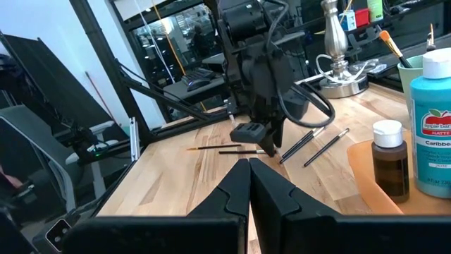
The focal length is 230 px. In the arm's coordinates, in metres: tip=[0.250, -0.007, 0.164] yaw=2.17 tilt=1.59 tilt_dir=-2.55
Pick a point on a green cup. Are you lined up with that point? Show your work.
Green cup: pixel (409, 74)
Where the gripper would land, going straight down: below the image
Offset right in the image ≈ 0.264 m
Offset up in the image ≈ 0.273 m
Image right, in the arm's axes = (cos(yaw), sin(yaw)) = (cos(2.17), sin(2.17)) = (-0.564, 0.826)
Image up, in the arm's axes = (-sin(yaw), cos(yaw)) = (-0.826, -0.564)
Move = offset right · image right + offset up · image up = 0.264 · (-0.564, 0.826) + 0.273 · (-0.826, -0.564) = (-0.374, 0.064) m
New position = tip + move = (0.250, -0.007) + (-0.374, 0.064) = (-0.124, 0.057) m
Distance to move = √((-0.374)² + 0.064²) = 0.379 m
Lined up (within 0.02 m)? 0.379 ≥ 0.02, so no
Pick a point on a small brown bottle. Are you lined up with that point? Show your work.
Small brown bottle: pixel (389, 145)
Where the gripper would land, going straight down: below the image
Offset right in the image ≈ 0.137 m
Offset up in the image ≈ 0.130 m
Image right, in the arm's axes = (cos(yaw), sin(yaw)) = (cos(2.17), sin(2.17)) = (-0.564, 0.826)
Image up, in the arm's axes = (-sin(yaw), cos(yaw)) = (-0.826, -0.564)
Move = offset right · image right + offset up · image up = 0.137 · (-0.564, 0.826) + 0.130 · (-0.826, -0.564) = (-0.185, 0.040) m
New position = tip + move = (0.250, -0.007) + (-0.185, 0.040) = (0.065, 0.033) m
Distance to move = √((-0.185)² + 0.040²) = 0.189 m
Lined up (within 0.02 m)? 0.189 ≥ 0.02, so no
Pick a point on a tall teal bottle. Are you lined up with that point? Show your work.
Tall teal bottle: pixel (431, 87)
Where the gripper would land, going straight down: below the image
Offset right in the image ≈ 0.178 m
Offset up in the image ≈ 0.122 m
Image right, in the arm's axes = (cos(yaw), sin(yaw)) = (cos(2.17), sin(2.17)) = (-0.564, 0.826)
Image up, in the arm's axes = (-sin(yaw), cos(yaw)) = (-0.826, -0.564)
Move = offset right · image right + offset up · image up = 0.178 · (-0.564, 0.826) + 0.122 · (-0.826, -0.564) = (-0.201, 0.078) m
New position = tip + move = (0.250, -0.007) + (-0.201, 0.078) = (0.049, 0.071) m
Distance to move = √((-0.201)² + 0.078²) = 0.216 m
Lined up (within 0.02 m)? 0.216 ≥ 0.02, so no
